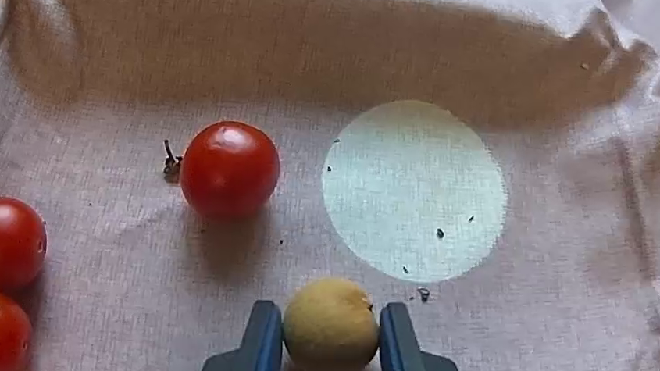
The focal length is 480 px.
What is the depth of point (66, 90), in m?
0.145
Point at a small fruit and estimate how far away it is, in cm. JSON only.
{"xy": [227, 175], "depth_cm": 12.8}
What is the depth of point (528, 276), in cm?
15.1
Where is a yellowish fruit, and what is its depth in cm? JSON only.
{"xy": [327, 322], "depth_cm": 11.2}
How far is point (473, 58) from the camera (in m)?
0.174
